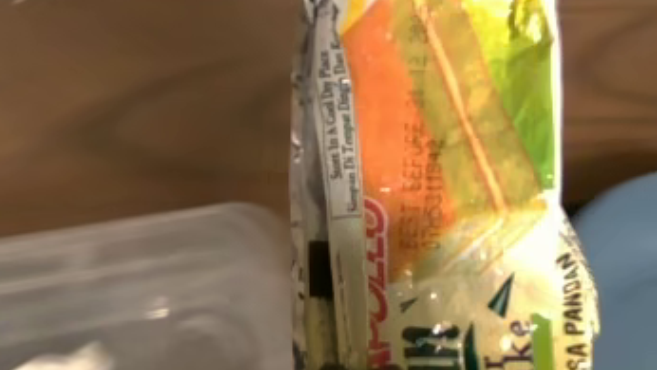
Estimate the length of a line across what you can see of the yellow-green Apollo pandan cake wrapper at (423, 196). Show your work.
True span: about 4.7 cm
Opposite edges: (291, 202), (558, 191)
Span in the image = sqrt((558 - 291)^2 + (202 - 191)^2) = 267 px
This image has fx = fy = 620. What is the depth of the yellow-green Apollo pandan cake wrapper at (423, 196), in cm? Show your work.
Distance from the camera = focal length * true span / span in the image = 620 * 4.7 / 267 = 10.9 cm
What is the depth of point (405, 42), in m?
0.110
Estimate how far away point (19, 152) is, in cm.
31.2
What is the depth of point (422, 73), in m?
0.110
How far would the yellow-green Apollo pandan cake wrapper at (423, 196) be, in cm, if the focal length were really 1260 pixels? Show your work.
Distance from the camera = focal length * true span / span in the image = 1260 * 4.7 / 267 = 22.2 cm
